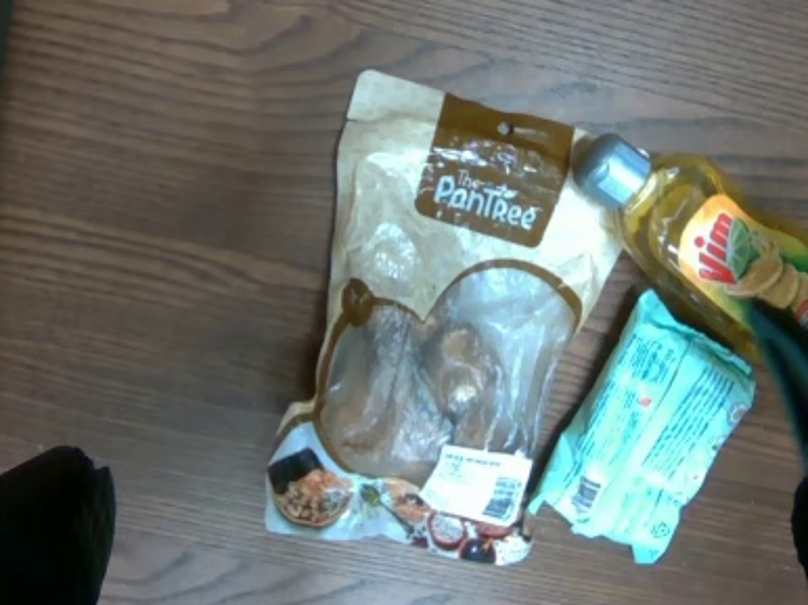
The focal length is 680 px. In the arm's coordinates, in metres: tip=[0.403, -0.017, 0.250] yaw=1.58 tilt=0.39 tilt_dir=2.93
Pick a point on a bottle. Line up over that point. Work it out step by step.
Bottle: at (727, 256)
Going straight down, the gripper lands at: (384, 281)
Error right in the picture ≈ 0.157 m
Error up in the picture ≈ 0.015 m
Picture right, in the arm's axes = (cos(yaw), sin(yaw)) = (cos(1.58), sin(1.58)) = (-0.009, 1.000)
Picture up, in the arm's axes = (-sin(yaw), cos(yaw)) = (-1.000, -0.009)
Move = error right × picture right + error up × picture up = 0.157 × (-0.009, 1.000) + 0.015 × (-1.000, -0.009) = (-0.016, 0.157) m
New position = tip + move = (0.403, -0.017) + (-0.016, 0.157) = (0.387, 0.140) m
Length of the move = √((-0.016)² + 0.157²) = 0.158 m
Lined up before the move (within 0.02 m)? 0.158 ≥ 0.02, so no
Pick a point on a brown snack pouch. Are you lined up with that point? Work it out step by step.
Brown snack pouch: at (476, 245)
Going straight down, the gripper lands at: (384, 281)
Error right in the picture ≈ 0.044 m
Error up in the picture ≈ 0.017 m
Picture right, in the arm's axes = (cos(yaw), sin(yaw)) = (cos(1.58), sin(1.58)) = (-0.009, 1.000)
Picture up, in the arm's axes = (-sin(yaw), cos(yaw)) = (-1.000, -0.009)
Move = error right × picture right + error up × picture up = 0.044 × (-0.009, 1.000) + 0.017 × (-1.000, -0.009) = (-0.017, 0.044) m
New position = tip + move = (0.403, -0.017) + (-0.017, 0.044) = (0.386, 0.027) m
Length of the move = √((-0.017)² + 0.044²) = 0.047 m
Lined up (within 0.02 m)? 0.047 ≥ 0.02, so no
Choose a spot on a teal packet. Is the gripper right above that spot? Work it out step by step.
Teal packet: at (666, 405)
Going straight down, the gripper lands at: (384, 281)
Error right in the picture ≈ 0.140 m
Error up in the picture ≈ -0.061 m
Picture right, in the arm's axes = (cos(yaw), sin(yaw)) = (cos(1.58), sin(1.58)) = (-0.009, 1.000)
Picture up, in the arm's axes = (-sin(yaw), cos(yaw)) = (-1.000, -0.009)
Move = error right × picture right + error up × picture up = 0.140 × (-0.009, 1.000) + (-0.061) × (-1.000, -0.009) = (0.060, 0.141) m
New position = tip + move = (0.403, -0.017) + (0.060, 0.141) = (0.463, 0.124) m
Length of the move = √(0.060² + 0.141²) = 0.153 m
Lined up (within 0.02 m)? 0.153 ≥ 0.02, so no
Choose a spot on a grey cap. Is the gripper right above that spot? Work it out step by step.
Grey cap: at (610, 162)
Going straight down, the gripper lands at: (384, 281)
Error right in the picture ≈ 0.104 m
Error up in the picture ≈ 0.057 m
Picture right, in the arm's axes = (cos(yaw), sin(yaw)) = (cos(1.58), sin(1.58)) = (-0.009, 1.000)
Picture up, in the arm's axes = (-sin(yaw), cos(yaw)) = (-1.000, -0.009)
Move = error right × picture right + error up × picture up = 0.104 × (-0.009, 1.000) + 0.057 × (-1.000, -0.009) = (-0.058, 0.103) m
New position = tip + move = (0.403, -0.017) + (-0.058, 0.103) = (0.345, 0.086) m
Length of the move = √((-0.058)² + 0.103²) = 0.118 m
Lined up (within 0.02 m)? 0.118 ≥ 0.02, so no
